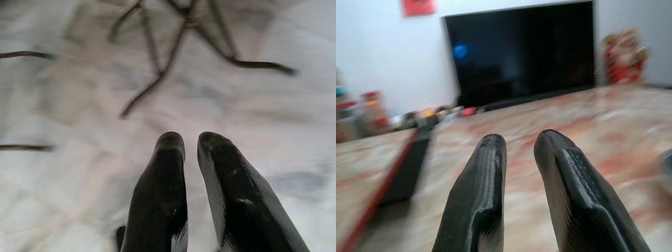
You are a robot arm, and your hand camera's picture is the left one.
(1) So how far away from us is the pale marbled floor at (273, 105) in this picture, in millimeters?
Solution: Around 761 mm.
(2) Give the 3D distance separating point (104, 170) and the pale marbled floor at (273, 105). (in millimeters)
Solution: Around 662 mm.
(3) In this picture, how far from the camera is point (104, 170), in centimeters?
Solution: Around 77.7 cm.
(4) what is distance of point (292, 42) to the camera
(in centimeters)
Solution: Around 78.7 cm.
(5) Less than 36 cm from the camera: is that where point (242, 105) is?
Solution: No.
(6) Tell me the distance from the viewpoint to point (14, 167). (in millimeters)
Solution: Around 864 mm.
